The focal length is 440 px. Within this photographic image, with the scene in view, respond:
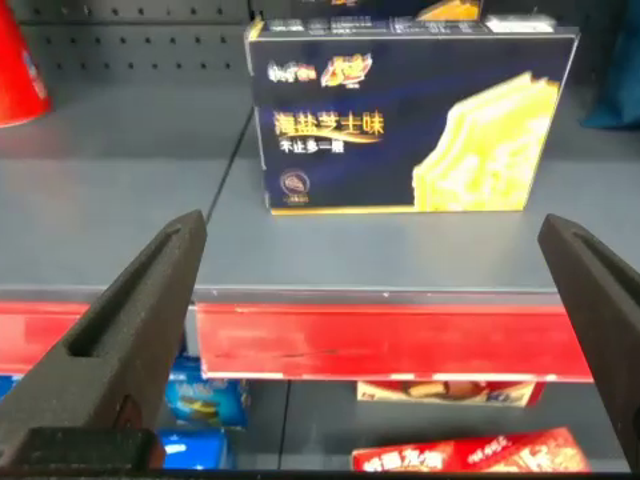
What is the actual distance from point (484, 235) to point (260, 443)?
0.45 metres

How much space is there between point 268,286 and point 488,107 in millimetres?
144

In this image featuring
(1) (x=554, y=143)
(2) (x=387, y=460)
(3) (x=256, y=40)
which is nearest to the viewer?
(3) (x=256, y=40)

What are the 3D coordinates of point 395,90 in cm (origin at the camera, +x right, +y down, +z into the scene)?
(3.8, -7.4, 21.4)

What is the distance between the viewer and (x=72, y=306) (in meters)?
0.23

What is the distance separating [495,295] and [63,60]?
0.46m

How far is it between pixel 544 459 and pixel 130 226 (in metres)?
0.43

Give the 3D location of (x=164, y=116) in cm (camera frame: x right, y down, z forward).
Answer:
(-13.2, -10.6, 38.0)

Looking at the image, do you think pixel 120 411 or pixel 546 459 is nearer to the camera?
pixel 120 411

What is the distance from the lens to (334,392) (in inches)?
23.80

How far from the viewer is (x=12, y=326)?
0.23m

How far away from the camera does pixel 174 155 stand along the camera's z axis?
33.1cm

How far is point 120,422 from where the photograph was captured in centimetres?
7.6

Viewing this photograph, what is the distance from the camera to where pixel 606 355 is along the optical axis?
0.292 ft

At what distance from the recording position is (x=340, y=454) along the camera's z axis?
1.789 feet

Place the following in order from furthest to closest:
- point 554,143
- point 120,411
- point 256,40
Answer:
point 554,143 → point 256,40 → point 120,411

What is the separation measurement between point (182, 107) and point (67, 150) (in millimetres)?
99

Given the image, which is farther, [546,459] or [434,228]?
[546,459]

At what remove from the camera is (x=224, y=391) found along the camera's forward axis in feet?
1.70

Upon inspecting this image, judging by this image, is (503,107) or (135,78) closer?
(503,107)

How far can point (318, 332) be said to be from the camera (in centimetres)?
21.5

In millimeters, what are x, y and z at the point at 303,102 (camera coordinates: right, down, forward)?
(-8, -69, 219)
